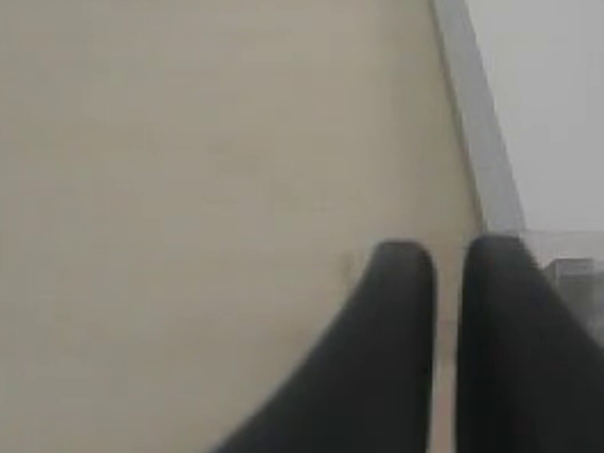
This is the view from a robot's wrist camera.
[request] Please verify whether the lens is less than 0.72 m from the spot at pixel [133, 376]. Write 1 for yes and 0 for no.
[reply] 1
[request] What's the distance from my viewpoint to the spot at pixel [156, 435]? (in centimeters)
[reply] 33
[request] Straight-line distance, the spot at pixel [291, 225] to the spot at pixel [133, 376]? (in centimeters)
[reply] 8
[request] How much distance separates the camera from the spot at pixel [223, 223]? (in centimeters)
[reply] 39
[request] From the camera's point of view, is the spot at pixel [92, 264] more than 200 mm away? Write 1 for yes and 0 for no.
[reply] 1
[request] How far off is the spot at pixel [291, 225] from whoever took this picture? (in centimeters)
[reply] 39
